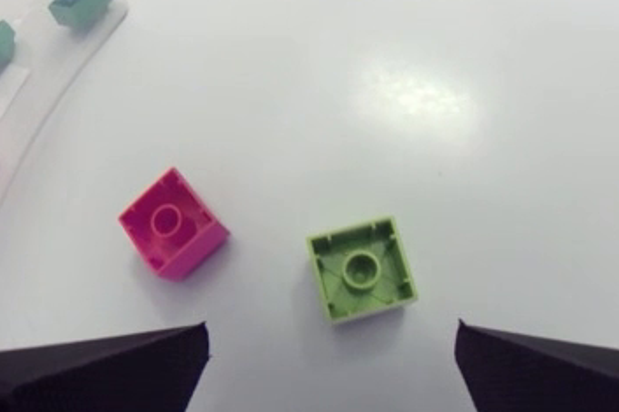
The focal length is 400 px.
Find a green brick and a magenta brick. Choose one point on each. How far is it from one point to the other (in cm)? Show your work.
Green brick: at (365, 279), depth ~ 14.1 cm
Magenta brick: at (177, 232), depth ~ 14.3 cm
Difference across the image ~ 7.2 cm
Depth difference = 14.3 - 14.1 = 0.2 cm
Total distance = sqrt(difference across the image**2 + depth difference**2) = sqrt(7.2**2 + 0.2**2) = 7.2 cm
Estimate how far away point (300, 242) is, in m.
0.161
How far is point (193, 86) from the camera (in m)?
0.184
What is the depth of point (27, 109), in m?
0.187
